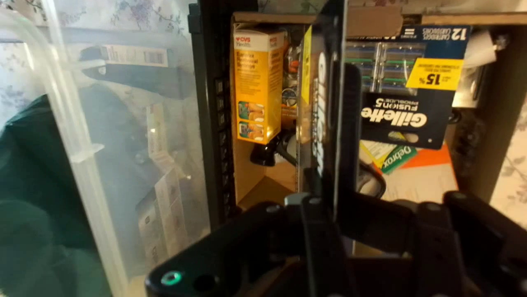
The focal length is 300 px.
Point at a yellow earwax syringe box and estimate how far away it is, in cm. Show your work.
Pixel: (258, 43)
Endpoints: (258, 29), (258, 143)
Size in pixels = 143 − 29 = 114 px
Real size ≈ 13.3 cm
Depth = focal length × real size ÷ size in pixels = 300 × 13.3 ÷ 114 = 35.0 cm
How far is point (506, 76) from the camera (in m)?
0.307
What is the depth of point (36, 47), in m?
0.206
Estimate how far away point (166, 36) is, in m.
0.422
